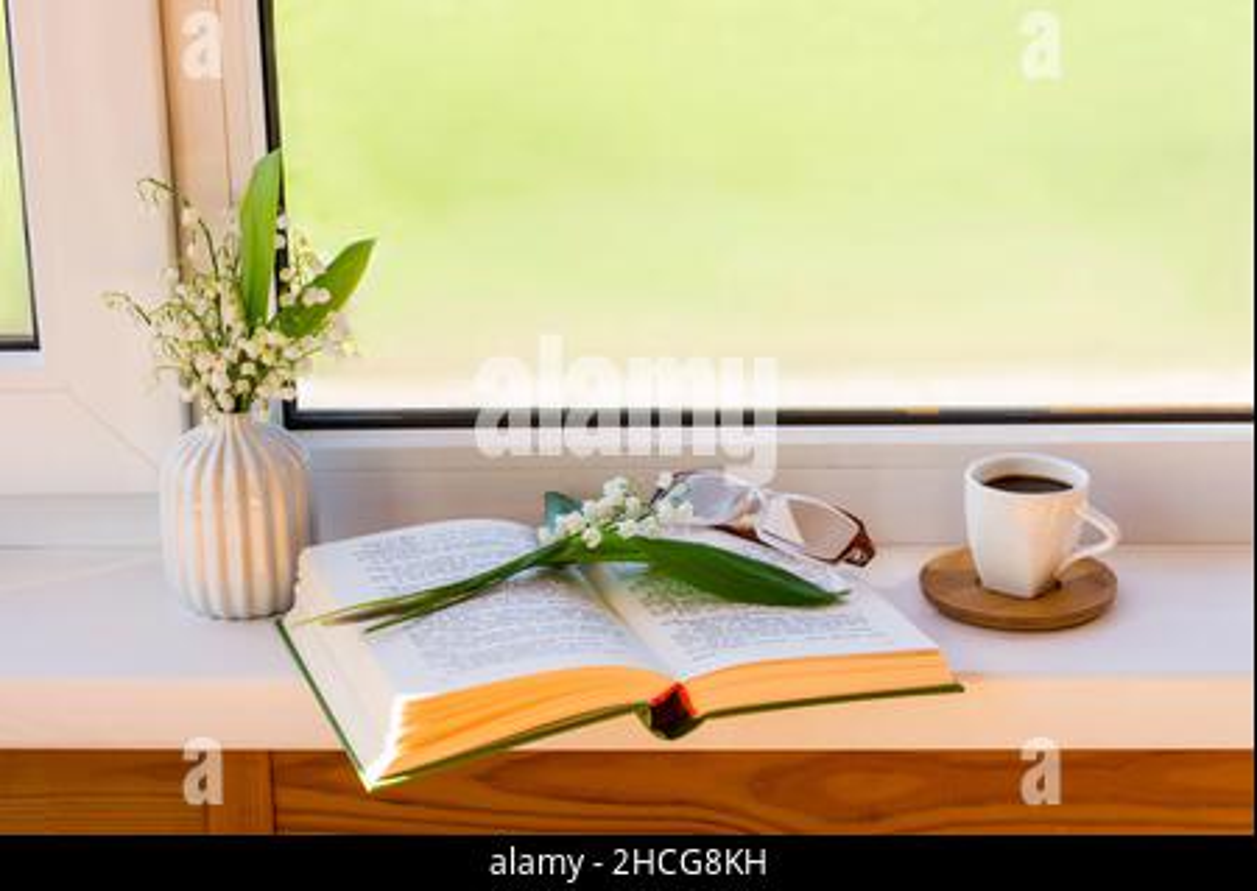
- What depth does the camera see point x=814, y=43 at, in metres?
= 1.250
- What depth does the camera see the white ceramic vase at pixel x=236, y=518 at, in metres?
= 1.166
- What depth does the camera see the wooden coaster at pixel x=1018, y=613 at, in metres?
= 1.162
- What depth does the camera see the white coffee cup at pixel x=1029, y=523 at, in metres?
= 1.160
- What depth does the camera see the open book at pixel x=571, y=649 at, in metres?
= 1.073
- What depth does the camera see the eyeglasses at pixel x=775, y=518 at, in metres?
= 1.210
